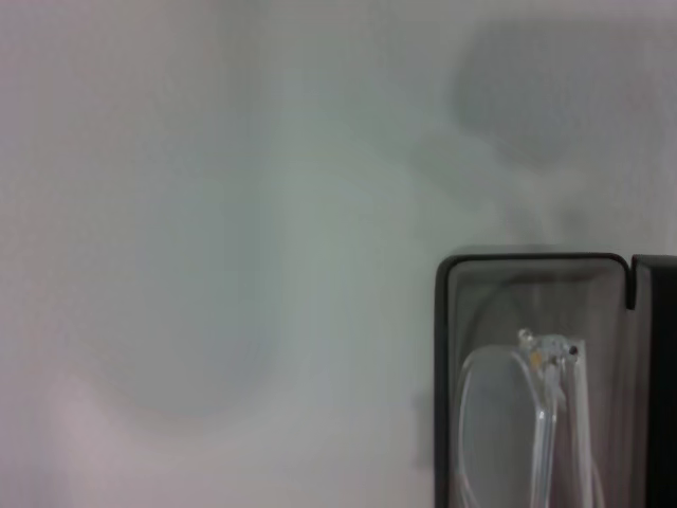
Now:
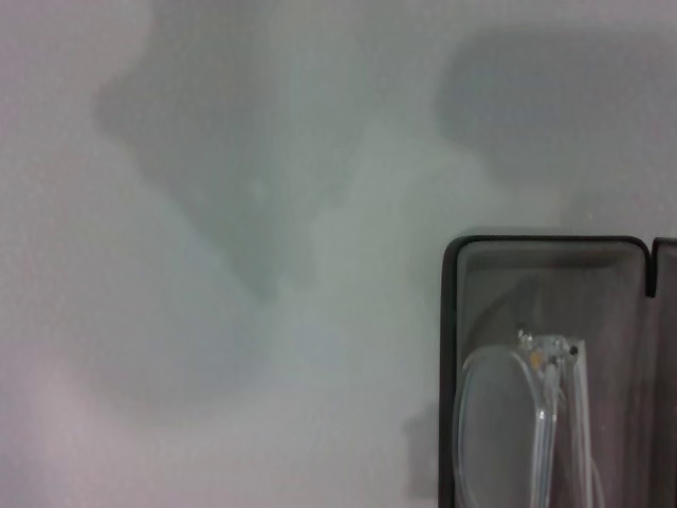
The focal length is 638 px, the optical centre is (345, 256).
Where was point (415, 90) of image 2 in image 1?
[407, 119]
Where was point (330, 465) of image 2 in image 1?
[334, 469]
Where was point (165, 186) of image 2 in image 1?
[176, 214]
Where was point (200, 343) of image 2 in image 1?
[211, 358]
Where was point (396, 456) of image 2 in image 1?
[395, 460]
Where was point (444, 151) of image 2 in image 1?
[436, 175]
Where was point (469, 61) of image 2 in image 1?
[457, 91]
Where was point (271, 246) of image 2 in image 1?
[275, 267]
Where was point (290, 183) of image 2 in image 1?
[292, 208]
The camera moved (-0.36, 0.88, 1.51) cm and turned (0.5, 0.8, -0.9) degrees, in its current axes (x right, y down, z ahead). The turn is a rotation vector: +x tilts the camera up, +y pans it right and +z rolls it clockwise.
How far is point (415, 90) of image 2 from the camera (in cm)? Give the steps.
In image 1: (407, 119)
Lens distortion: small
With the camera's turn undone = (407, 119) rotated by (-0.5, -0.8, 0.9) degrees = (400, 126)
Shift in y = 126 − 90 = 36 px
Pixels from centre = 126 − 256 = -130 px
Depth = (focal length × move down − pixels from centre × move ahead) ÷ shift = (638 × 0.88 − (-130) × 1.51) ÷ 36 = (561.44 − (-196.3)) ÷ 36 = 757.74 ÷ 36 = 21.0 cm
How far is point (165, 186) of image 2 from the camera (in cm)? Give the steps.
In image 1: (176, 214)
Lens distortion: small
With the camera's turn undone = (176, 214) rotated by (-0.5, -0.8, 0.9) degrees = (167, 217)
Shift in y = 217 − 186 = 31 px
Pixels from centre = 217 − 256 = -39 px
Depth = (focal length × move down − pixels from centre × move ahead) ÷ shift = (638 × 0.88 − (-39) × 1.51) ÷ 31 = (561.44 − (-58.89)) ÷ 31 = 620.33 ÷ 31 = 20.0 cm
